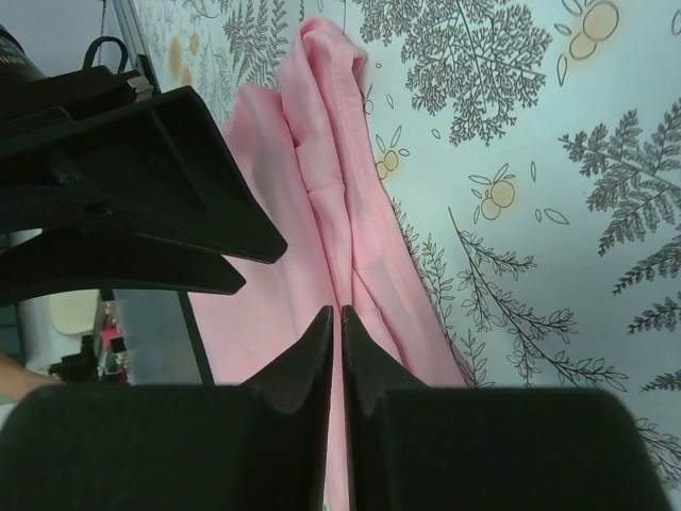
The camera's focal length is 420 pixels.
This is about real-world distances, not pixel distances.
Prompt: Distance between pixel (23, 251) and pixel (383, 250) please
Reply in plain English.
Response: That's roughly 156 millimeters.

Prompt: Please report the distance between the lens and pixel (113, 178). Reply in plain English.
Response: Approximately 150 millimeters.

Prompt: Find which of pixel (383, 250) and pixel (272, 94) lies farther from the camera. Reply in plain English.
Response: The farther one is pixel (272, 94).

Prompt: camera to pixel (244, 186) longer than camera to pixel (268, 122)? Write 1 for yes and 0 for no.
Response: 0

